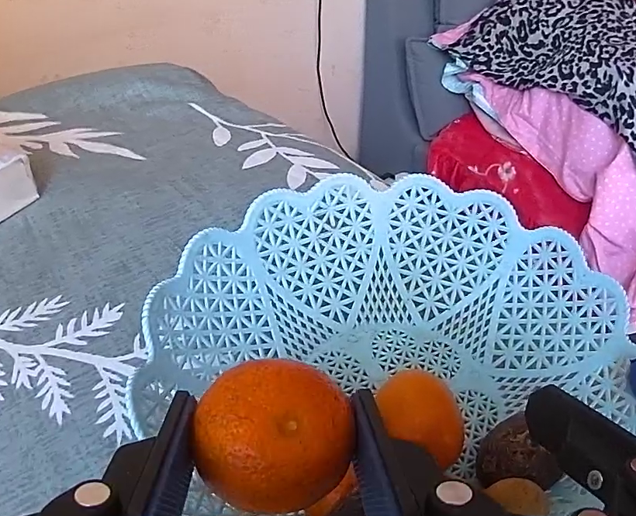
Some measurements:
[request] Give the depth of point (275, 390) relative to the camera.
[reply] Approximately 10.2 centimetres
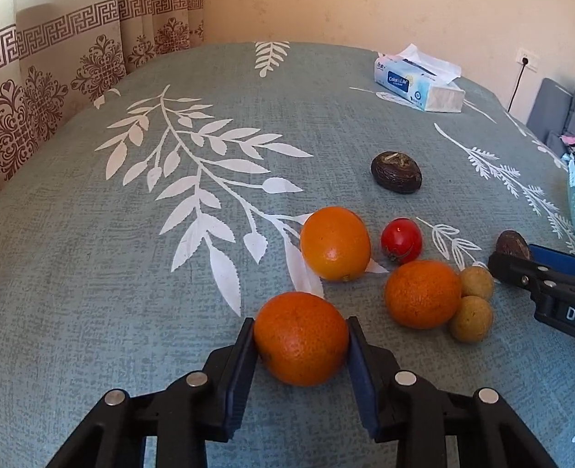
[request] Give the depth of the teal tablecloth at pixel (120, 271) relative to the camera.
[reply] Approximately 14.7 centimetres
